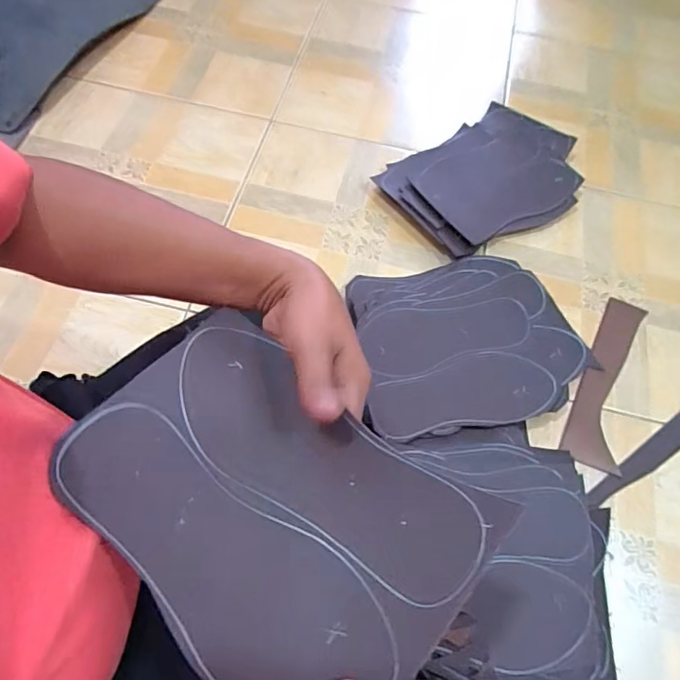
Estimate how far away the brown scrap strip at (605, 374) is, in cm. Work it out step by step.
Edges: (616, 300), (587, 466)
True size ≈ 23.5 cm
Size in pixels = sqrt((616 - 587)^2 + (466 - 300)^2) = 169 px
Focal length ≈ 500 px
Distance = focal length * true size / size in pixels = 500 * 23.5 / 169 = 69.5 cm
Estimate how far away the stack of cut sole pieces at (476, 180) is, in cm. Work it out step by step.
Edges: (420, 228), (574, 136)
True size ≈ 29.7 cm
Size in pixels = sqrt((574 - 420)^2 + (228 - 136)^2) = 179 px
Distance = focal length * true size / size in pixels = 500 * 29.7 / 179 = 83.0 cm
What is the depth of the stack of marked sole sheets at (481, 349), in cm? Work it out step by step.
Edges: (368, 391), (590, 354)
True size ≈ 30.8 cm
Size in pixels = sqrt((590 - 368)^2 + (391 - 354)^2) = 225 px
Distance = focal length * true size / size in pixels = 500 * 30.8 / 225 = 68.4 cm
